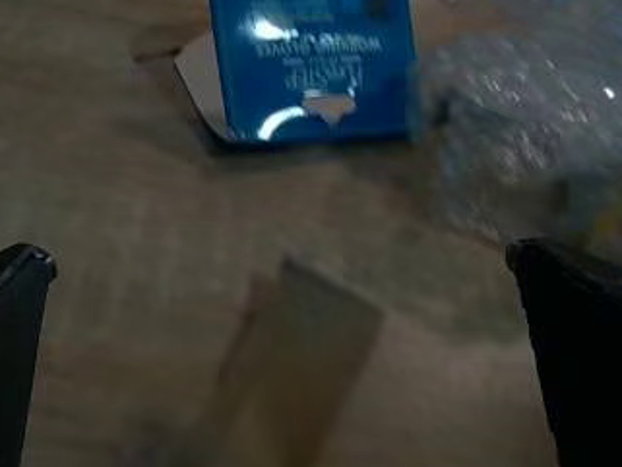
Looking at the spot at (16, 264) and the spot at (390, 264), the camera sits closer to the spot at (16, 264).
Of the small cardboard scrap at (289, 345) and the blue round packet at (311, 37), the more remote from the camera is the blue round packet.
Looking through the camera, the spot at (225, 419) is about 18.5 cm away.
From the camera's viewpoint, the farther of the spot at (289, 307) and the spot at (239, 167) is the spot at (239, 167).
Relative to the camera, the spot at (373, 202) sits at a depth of 24.5 cm.
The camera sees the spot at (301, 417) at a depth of 19.0 cm.
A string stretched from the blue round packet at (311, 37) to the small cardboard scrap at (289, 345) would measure 10.9 cm.
